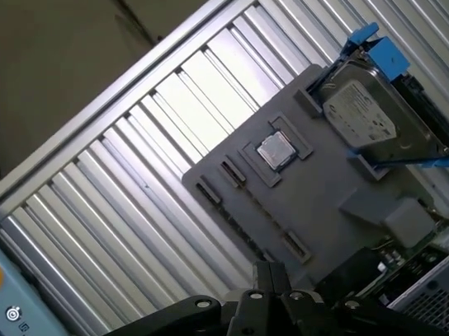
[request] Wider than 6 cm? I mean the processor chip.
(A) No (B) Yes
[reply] A
